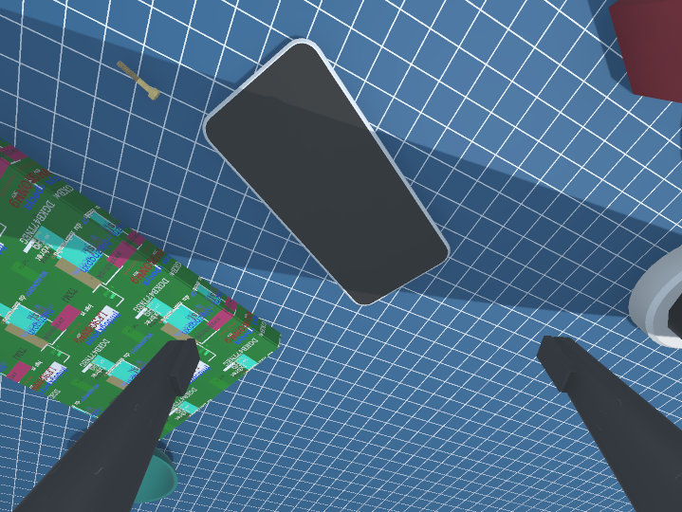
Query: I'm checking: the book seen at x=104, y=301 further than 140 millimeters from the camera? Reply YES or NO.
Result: YES.
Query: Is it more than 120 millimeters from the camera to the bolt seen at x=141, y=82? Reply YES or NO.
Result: YES.
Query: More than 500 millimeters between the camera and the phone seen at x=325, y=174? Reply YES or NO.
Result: NO.
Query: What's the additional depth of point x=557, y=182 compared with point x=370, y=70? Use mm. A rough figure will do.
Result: 35 millimeters.
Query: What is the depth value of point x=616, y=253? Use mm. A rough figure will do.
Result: 252 millimeters.
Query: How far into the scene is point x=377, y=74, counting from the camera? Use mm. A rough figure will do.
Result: 189 millimeters.
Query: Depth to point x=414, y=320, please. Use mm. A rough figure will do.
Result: 277 millimeters.
